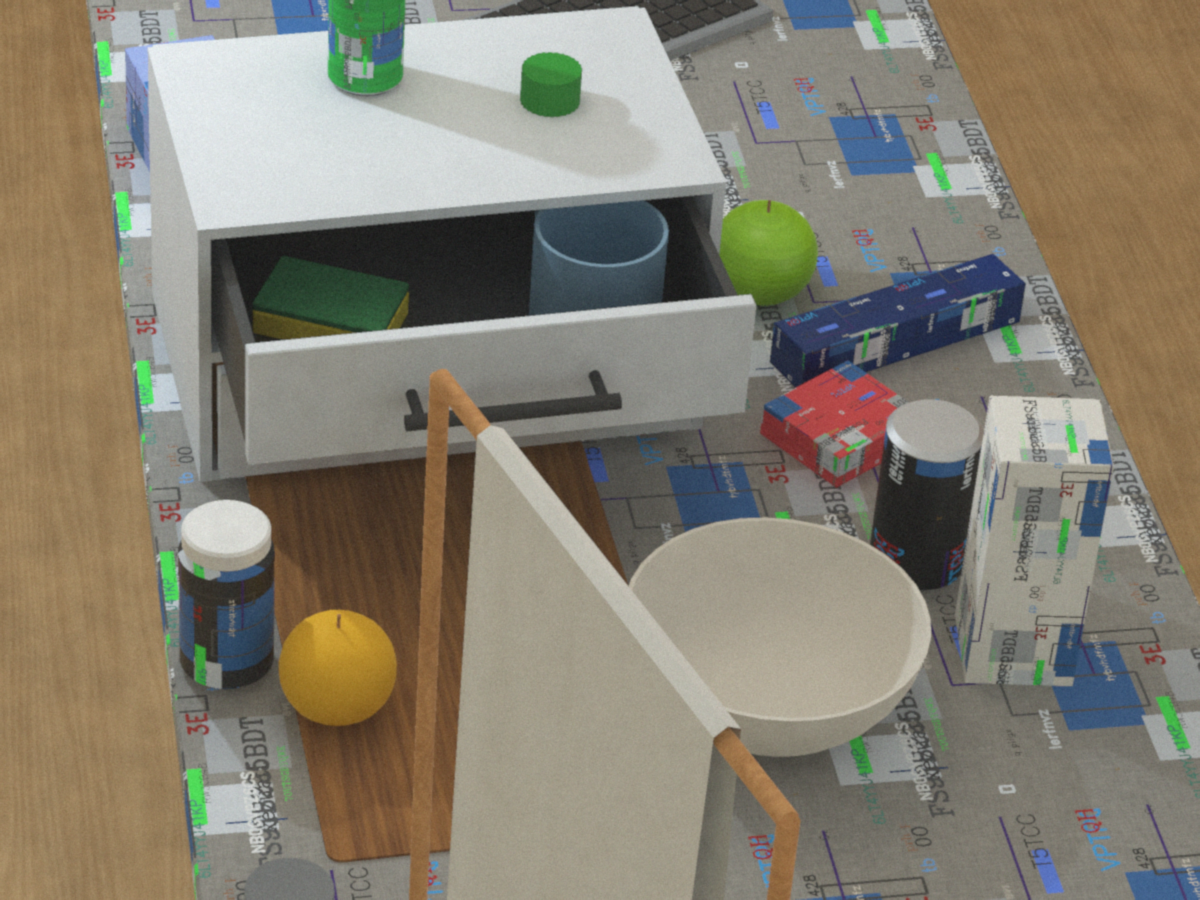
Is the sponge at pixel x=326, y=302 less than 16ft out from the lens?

Yes

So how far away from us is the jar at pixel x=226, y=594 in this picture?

7.7ft

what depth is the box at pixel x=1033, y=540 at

7.8ft

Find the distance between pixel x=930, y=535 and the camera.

8.2ft

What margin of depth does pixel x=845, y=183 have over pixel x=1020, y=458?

1.9ft

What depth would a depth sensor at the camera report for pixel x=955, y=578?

8.3ft

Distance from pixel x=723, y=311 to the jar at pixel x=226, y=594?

1.2ft

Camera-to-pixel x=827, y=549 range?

8.1ft

